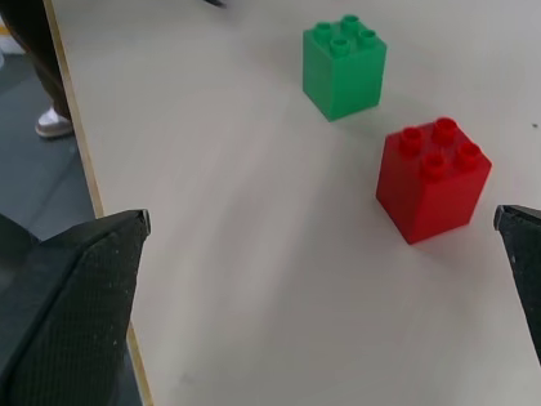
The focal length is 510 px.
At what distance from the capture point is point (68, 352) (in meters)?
0.07

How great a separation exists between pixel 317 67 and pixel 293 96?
2.8cm

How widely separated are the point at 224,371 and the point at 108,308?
0.10m

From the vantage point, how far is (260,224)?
0.22 meters

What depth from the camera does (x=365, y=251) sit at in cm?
20.8

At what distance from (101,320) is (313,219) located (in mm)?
146

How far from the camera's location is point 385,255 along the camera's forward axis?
20.6 centimetres

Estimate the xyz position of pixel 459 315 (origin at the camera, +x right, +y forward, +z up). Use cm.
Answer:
(7.0, 18.7, -4.2)

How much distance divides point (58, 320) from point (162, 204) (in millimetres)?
163

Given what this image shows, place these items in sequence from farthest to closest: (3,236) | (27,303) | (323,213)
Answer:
(3,236), (323,213), (27,303)

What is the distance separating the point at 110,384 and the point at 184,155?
172 mm

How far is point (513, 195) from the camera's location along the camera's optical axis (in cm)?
22.2

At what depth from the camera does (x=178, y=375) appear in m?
0.18

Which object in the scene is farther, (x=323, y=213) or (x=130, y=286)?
(x=323, y=213)

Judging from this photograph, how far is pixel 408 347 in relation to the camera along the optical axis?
0.591ft

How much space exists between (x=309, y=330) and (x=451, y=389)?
0.05m

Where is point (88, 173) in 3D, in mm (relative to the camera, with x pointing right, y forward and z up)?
(-85, 243, 14)

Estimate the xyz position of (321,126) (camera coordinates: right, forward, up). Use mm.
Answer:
(26, 258, 39)

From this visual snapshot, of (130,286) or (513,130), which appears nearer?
(130,286)

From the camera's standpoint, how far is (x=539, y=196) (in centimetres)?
22.1

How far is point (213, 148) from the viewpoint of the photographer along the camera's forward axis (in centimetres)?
25.0

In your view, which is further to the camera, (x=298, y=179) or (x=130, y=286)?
(x=298, y=179)

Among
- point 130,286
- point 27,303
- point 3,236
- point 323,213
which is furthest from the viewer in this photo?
point 3,236
